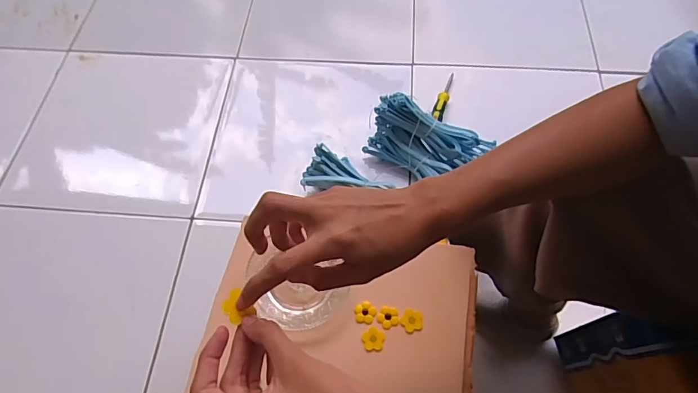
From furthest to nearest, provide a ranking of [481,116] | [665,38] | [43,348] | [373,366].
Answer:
1. [665,38]
2. [481,116]
3. [43,348]
4. [373,366]

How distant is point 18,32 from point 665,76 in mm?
1228

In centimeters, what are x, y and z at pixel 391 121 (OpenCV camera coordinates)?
(7.5, -13.3, 76.7)

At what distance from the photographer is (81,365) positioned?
2.283 feet

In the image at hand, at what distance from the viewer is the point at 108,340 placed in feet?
2.347

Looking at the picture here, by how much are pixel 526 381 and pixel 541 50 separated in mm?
987

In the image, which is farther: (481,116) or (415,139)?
(481,116)

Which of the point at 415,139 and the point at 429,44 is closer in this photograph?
the point at 415,139

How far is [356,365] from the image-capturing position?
0.449 meters

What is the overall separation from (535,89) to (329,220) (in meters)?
0.774

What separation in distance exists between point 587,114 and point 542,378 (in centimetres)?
46.6

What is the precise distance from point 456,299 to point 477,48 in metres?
0.977

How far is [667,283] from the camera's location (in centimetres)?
36.7

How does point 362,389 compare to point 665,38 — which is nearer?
point 362,389

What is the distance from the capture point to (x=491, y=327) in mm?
665

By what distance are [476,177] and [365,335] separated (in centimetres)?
22.6

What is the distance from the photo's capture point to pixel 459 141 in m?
0.753

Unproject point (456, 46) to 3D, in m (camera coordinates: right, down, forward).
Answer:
(0.306, -0.426, 1.232)

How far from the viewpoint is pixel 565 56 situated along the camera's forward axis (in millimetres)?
1276

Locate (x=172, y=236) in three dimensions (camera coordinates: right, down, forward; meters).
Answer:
(-0.320, 0.073, 0.787)

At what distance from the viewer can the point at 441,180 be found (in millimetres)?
323

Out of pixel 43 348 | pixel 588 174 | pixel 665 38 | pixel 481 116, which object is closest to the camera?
pixel 588 174

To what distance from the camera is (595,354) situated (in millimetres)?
541
